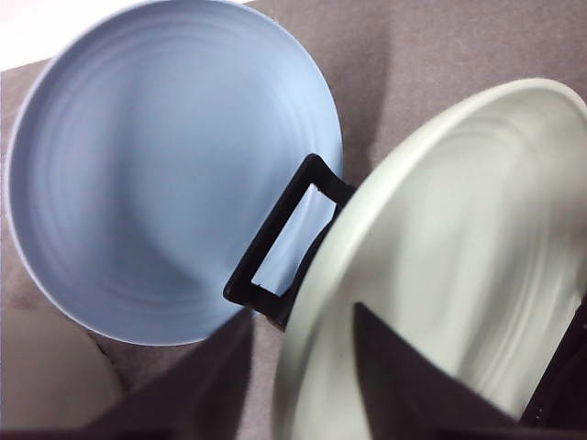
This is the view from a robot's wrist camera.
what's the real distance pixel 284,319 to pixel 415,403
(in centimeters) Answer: 21.0 centimeters
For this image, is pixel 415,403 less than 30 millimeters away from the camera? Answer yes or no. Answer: No
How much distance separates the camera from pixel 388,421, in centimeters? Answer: 8.9 centimeters
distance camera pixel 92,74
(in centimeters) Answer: 19.9 centimeters
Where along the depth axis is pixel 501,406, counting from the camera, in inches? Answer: 8.4 inches
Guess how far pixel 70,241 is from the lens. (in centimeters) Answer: 21.6 centimeters
